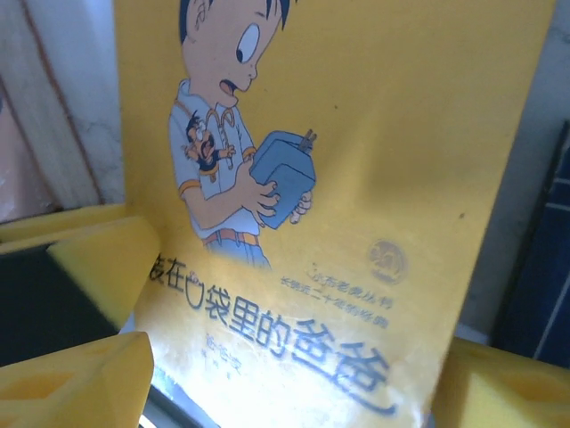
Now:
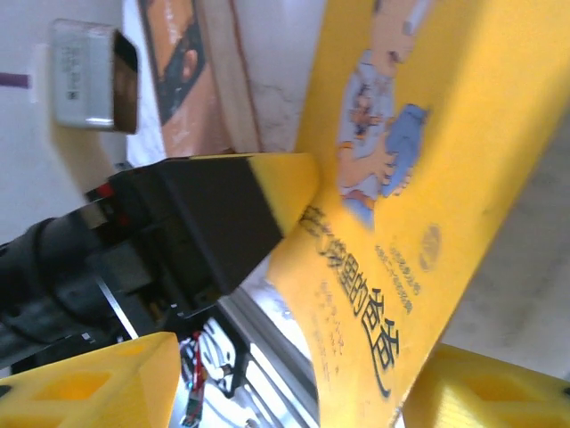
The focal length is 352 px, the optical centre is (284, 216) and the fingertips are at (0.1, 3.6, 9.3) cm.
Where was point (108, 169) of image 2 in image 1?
out of view
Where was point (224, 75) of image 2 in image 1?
[33, 113]
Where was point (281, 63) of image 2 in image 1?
[103, 97]
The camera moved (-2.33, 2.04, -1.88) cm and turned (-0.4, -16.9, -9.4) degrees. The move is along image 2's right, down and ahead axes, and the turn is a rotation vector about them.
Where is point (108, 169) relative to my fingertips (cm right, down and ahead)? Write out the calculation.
In image 1: out of view, so can't triangulate
Estimated depth: about 17.4 cm
Right of the camera = (x - centre x) * depth / focal length = (108 - 284) * 17.4 / 352 = -8.7 cm
Down from the camera = (y - centre y) * depth / focal length = (169 - 216) * 17.4 / 352 = -2.3 cm
From the fingertips = (right, down, depth) - fingertips = (-8.7, -2.3, 17.4) - (0.1, 3.6, 9.3) = (-8.8, -5.9, 8.1) cm
Between the fingers? no
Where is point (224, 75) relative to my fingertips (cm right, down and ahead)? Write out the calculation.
In image 1: (33, 113)
Lens distortion: small
Corrected for the turn = (33, 113) rotated by (0.4, 16.9, 9.4) degrees = (181, 98)
Parallax in x = 181 - 224 = -43 px
Pixels from centre = 181 - 284 = -103 px
Depth = (focal length * move right - pixels from centre * move ahead) / parallax = (352 * (-2.33) - (-103) * (-1.88)) / (-43) = (-820.16 - 193.64) / (-43) = -1013.8 / (-43) = 23.6 cm
Right of the camera = (x - centre x) * depth / focal length = (224 - 284) * 23.6 / 352 = -4.0 cm
Down from the camera = (y - centre y) * depth / focal length = (75 - 216) * 23.6 / 352 = -9.5 cm
From the fingertips = (right, down, depth) - fingertips = (-4.0, -9.5, 23.6) - (0.1, 3.6, 9.3) = (-4.1, -13.1, 14.3) cm
Between the fingers? no
